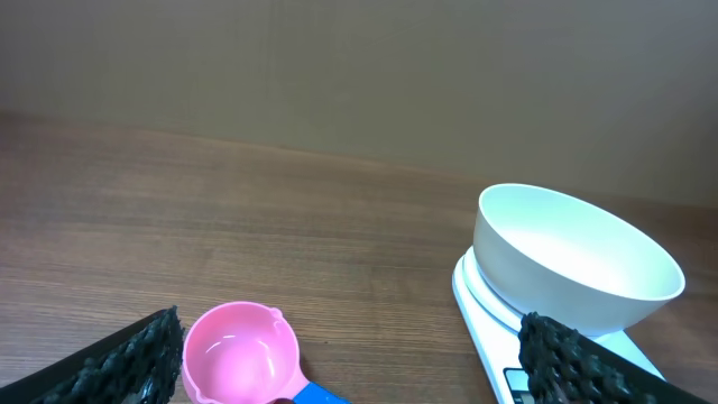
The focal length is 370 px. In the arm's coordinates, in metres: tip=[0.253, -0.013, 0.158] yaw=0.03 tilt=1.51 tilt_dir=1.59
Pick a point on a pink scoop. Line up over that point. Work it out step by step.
Pink scoop: at (239, 354)
Where the gripper would land: below the image
Error right in the image ≈ -0.060 m
Error up in the image ≈ 0.106 m
Image right, in the arm's axes = (cos(yaw), sin(yaw)) = (cos(0.03), sin(0.03)) = (1.000, 0.030)
Image up, in the arm's axes = (-sin(yaw), cos(yaw)) = (-0.030, 1.000)
Move = error right * image right + error up * image up = -0.060 * (1.000, 0.030) + 0.106 * (-0.030, 1.000) = (-0.063, 0.104) m
Target = tip + move = (0.253, -0.013) + (-0.063, 0.104) = (0.190, 0.091) m
Distance to move = sqrt((-0.063)^2 + 0.104^2) = 0.122 m
Lined up to begin with (within 0.02 m)? 0.122 >= 0.02, so no
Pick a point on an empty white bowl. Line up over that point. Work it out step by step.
Empty white bowl: at (572, 253)
Where the gripper would land: below the image
Error right in the image ≈ 0.247 m
Error up in the image ≈ 0.238 m
Image right, in the arm's axes = (cos(yaw), sin(yaw)) = (cos(0.03), sin(0.03)) = (1.000, 0.030)
Image up, in the arm's axes = (-sin(yaw), cos(yaw)) = (-0.030, 1.000)
Move = error right * image right + error up * image up = 0.247 * (1.000, 0.030) + 0.238 * (-0.030, 1.000) = (0.240, 0.245) m
Target = tip + move = (0.253, -0.013) + (0.240, 0.245) = (0.493, 0.232) m
Distance to move = sqrt(0.240^2 + 0.245^2) = 0.343 m
Lined up to begin with (within 0.02 m)? 0.343 >= 0.02, so no
